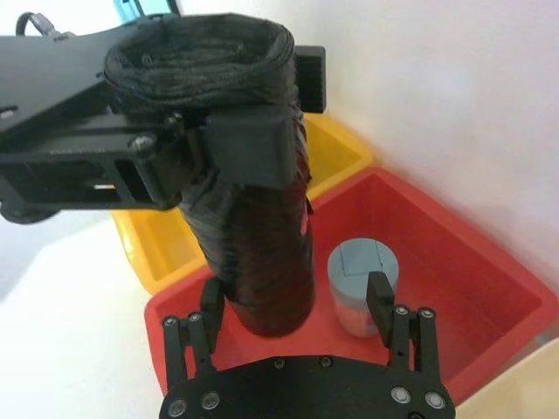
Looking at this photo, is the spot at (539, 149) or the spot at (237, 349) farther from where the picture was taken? the spot at (237, 349)
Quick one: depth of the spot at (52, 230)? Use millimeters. 449 millimetres
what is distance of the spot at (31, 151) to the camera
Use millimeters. 89 millimetres
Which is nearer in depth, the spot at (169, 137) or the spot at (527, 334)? the spot at (169, 137)
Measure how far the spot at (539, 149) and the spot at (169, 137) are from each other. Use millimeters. 224 millimetres
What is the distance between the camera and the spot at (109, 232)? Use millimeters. 425 millimetres
